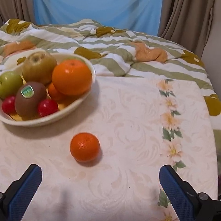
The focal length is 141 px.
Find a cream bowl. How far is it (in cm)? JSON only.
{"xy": [76, 105], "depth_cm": 19.0}
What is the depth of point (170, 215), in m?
0.135
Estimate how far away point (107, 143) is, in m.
0.195
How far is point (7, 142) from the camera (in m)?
0.190
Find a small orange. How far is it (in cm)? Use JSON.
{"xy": [85, 147], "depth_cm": 16.0}
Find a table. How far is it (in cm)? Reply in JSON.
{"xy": [122, 199], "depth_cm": 15.2}
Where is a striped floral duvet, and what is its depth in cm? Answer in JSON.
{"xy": [122, 46], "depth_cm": 65.4}
